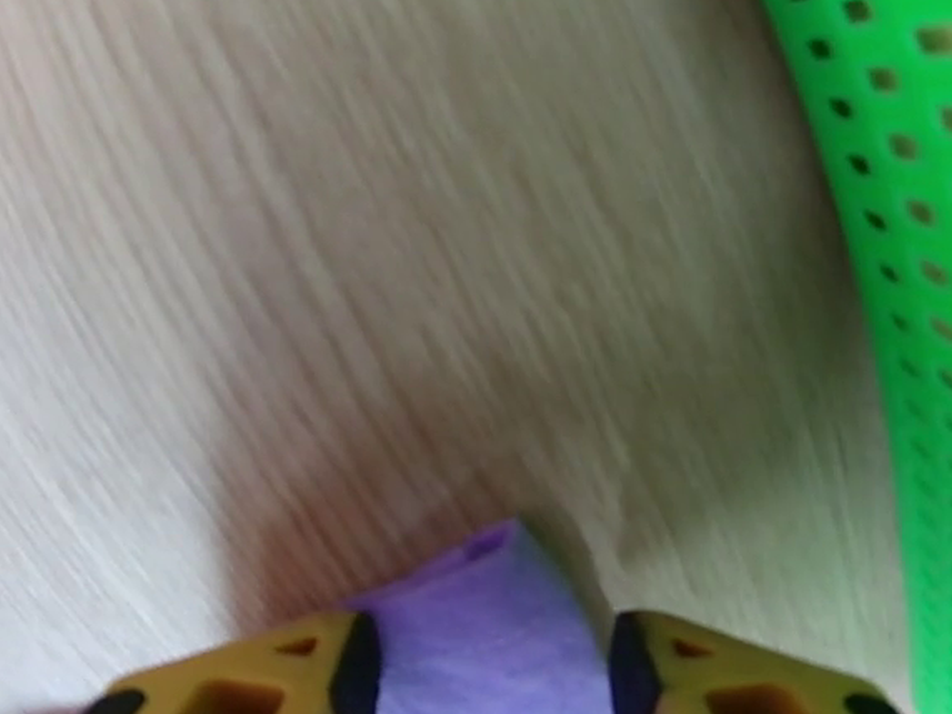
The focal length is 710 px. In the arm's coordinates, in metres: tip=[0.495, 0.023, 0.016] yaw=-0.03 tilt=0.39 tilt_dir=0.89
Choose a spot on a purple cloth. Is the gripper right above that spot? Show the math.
Purple cloth: pixel (491, 686)
Where the gripper would land: (494, 620)
Error right in the image ≈ 0.000 m
Error up in the image ≈ -0.015 m
Image right, in the arm's axes = (cos(yaw), sin(yaw)) = (cos(-0.03), sin(-0.03)) = (1.000, -0.030)
Image up, in the arm's axes = (-sin(yaw), cos(yaw)) = (0.030, 1.000)
Move = error right * image right + error up * image up = 0.000 * (1.000, -0.030) + (-0.015) * (0.030, 1.000) = (0.000, -0.015) m
Goal = tip + move = (0.495, 0.023) + (0.000, -0.015) = (0.495, 0.008) m
Distance to move = sqrt(0.000^2 + (-0.015)^2) = 0.015 m
Lined up (within 0.02 m)? 0.015 < 0.02, so yes
